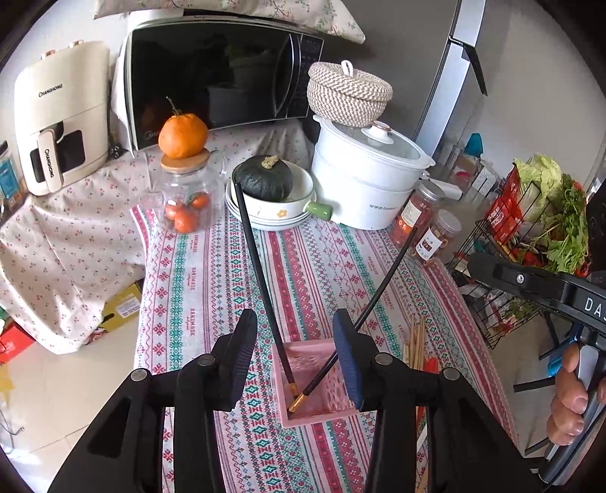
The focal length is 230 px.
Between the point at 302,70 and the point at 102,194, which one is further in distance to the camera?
the point at 302,70

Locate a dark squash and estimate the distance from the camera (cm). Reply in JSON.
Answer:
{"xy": [269, 197], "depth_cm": 37.4}

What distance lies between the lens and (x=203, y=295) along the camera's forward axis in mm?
315

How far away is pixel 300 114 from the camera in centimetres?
54.5

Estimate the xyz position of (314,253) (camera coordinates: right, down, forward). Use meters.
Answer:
(0.032, -0.005, 0.410)

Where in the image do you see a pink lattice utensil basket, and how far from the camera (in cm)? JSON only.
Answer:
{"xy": [320, 404], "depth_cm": 24.5}

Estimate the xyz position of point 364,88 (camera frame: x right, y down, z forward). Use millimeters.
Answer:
(116, -286, 308)

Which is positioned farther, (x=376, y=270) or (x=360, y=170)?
(x=376, y=270)

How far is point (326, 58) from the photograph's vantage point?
0.51 meters

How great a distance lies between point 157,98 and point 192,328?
39.2cm

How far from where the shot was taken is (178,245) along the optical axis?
0.36 metres

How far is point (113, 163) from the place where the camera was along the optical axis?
1.153ft

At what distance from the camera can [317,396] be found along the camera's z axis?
251 millimetres

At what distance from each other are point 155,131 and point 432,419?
19.87 inches

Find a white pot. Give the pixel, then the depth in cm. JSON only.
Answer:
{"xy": [370, 178], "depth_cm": 36.7}

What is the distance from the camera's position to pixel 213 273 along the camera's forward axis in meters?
0.34

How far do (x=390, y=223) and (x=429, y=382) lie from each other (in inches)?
18.27

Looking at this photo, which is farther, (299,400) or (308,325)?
(308,325)

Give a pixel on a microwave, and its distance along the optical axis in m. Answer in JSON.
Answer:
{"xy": [224, 79], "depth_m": 0.353}

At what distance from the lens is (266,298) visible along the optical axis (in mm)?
163

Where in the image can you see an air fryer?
(60,124)

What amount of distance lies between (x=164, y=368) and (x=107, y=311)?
39.7cm
